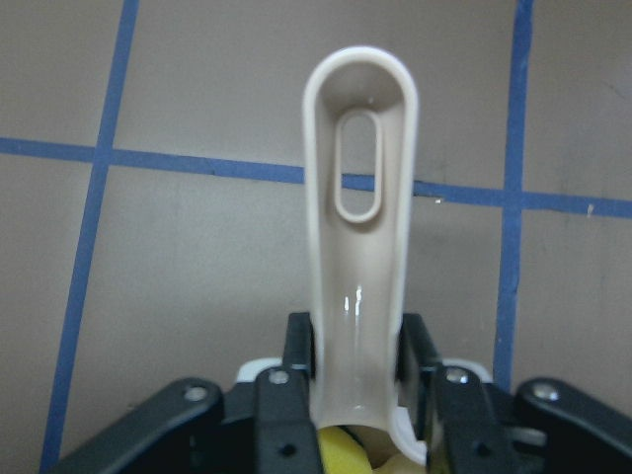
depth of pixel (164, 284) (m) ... 0.263
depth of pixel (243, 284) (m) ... 0.259
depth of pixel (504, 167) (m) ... 0.257
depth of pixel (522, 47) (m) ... 0.267
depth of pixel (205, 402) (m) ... 0.096
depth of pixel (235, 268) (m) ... 0.262
